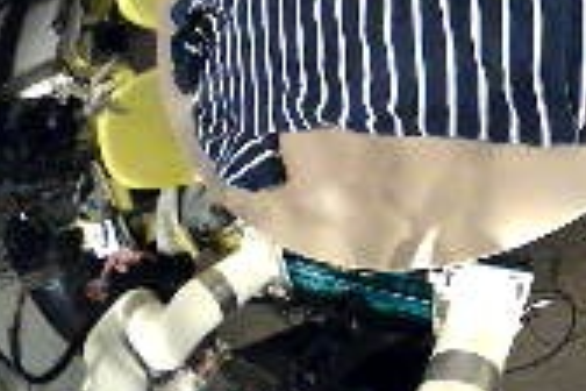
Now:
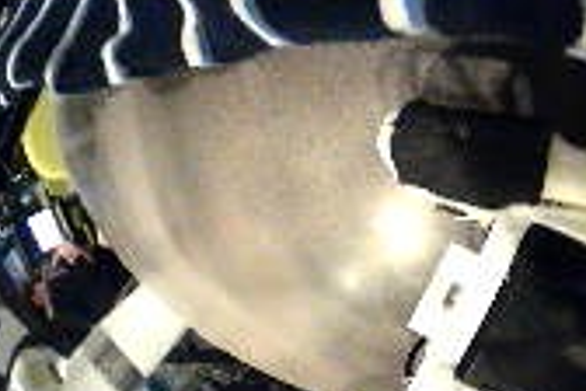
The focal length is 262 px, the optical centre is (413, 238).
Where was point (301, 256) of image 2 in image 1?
[372, 179]
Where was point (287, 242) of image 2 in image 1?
[369, 175]
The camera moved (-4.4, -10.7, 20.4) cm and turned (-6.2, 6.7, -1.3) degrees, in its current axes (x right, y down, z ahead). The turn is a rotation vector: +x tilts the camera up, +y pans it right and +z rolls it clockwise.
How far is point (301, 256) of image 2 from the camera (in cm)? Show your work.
In image 1: (372, 179)
Lens distortion: small
With the camera's turn undone = (372, 179) rotated by (6.2, -6.7, 1.3) degrees = (340, 145)
Disparity in y = 145 - 256 = -111 px
Pixels from centre = 145 - 238 = -93 px
Depth = (focal length × move down - pixels from centre × move ahead) / disparity = (262 × (-10.7) - (-93) × 20.4) / (-111) = (-2803.4 - (-1897.2)) / (-111) = -906.2 / (-111) = 8.2 cm
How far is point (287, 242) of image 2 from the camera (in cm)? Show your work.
In image 1: (369, 175)
Lens distortion: too large to triangulate
Depth ≈ 7.6 cm
